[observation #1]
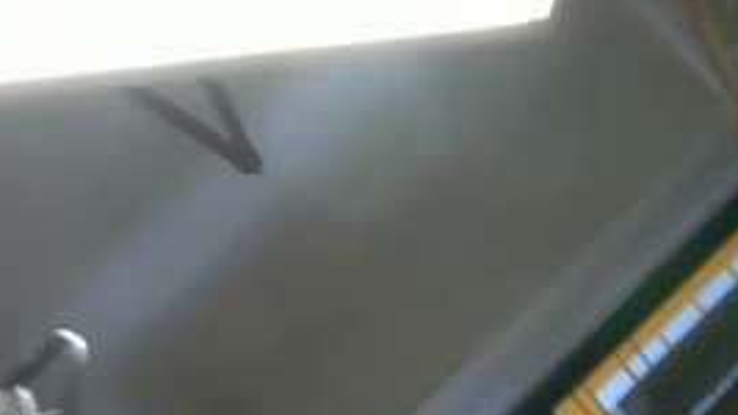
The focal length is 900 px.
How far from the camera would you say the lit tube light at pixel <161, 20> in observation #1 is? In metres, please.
1.46

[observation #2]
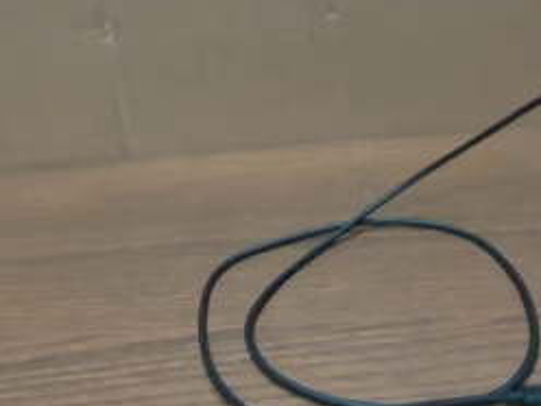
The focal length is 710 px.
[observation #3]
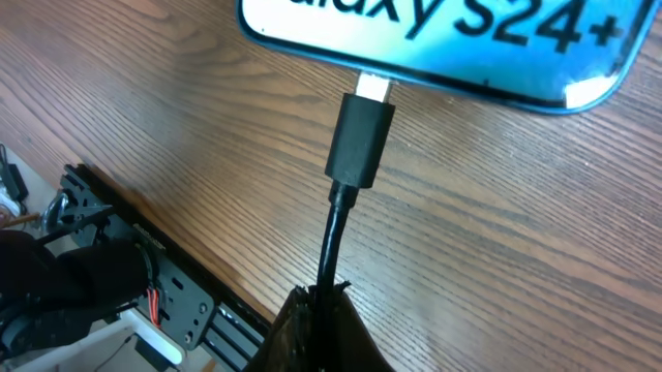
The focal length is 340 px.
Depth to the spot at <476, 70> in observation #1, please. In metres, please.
2.39

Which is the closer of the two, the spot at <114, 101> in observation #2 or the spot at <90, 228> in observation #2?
spot at <90, 228> in observation #2

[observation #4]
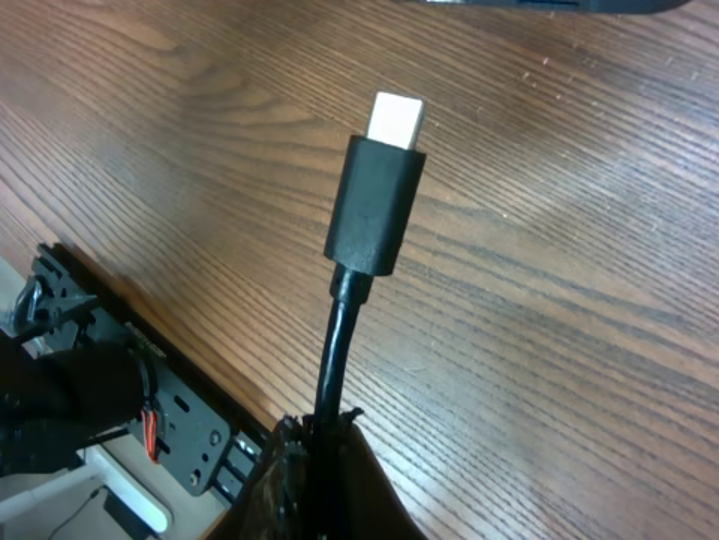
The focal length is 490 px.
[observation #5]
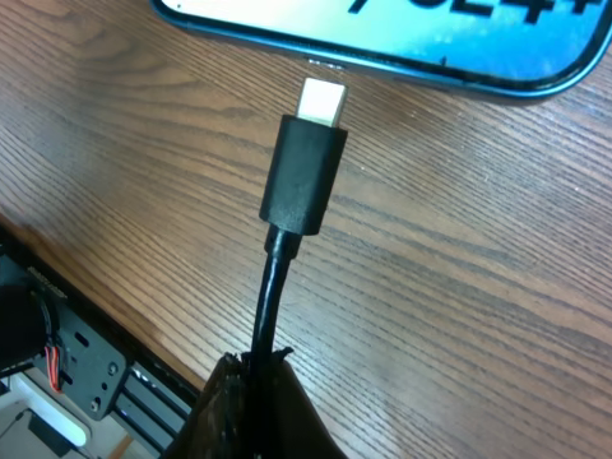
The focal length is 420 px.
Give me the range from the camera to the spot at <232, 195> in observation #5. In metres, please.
0.29

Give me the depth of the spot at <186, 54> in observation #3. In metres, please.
0.32

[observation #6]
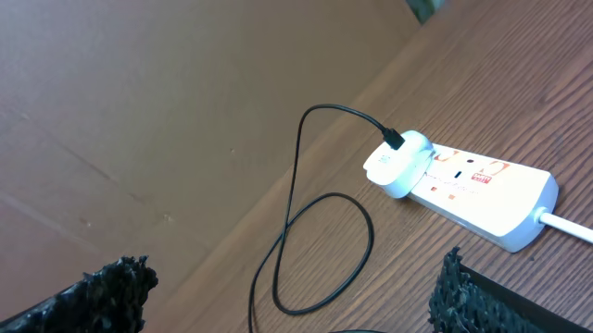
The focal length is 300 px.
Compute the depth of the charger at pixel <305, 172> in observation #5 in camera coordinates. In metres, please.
0.08

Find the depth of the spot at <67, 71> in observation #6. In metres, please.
0.51

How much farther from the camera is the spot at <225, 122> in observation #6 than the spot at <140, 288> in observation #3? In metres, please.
0.28

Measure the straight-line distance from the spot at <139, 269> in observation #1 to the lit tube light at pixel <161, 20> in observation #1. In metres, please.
1.05

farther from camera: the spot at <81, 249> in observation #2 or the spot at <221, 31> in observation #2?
spot at <221, 31> in observation #2

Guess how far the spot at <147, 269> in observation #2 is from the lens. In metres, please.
0.48

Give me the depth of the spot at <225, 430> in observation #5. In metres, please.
0.06

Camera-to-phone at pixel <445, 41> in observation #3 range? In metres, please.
0.06

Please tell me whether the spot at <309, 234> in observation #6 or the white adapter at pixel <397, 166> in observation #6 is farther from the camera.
spot at <309, 234> in observation #6

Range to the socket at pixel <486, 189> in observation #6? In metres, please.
0.24

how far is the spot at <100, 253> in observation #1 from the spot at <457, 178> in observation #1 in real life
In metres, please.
0.97

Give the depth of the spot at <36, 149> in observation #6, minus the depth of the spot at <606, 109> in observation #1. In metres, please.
-2.10

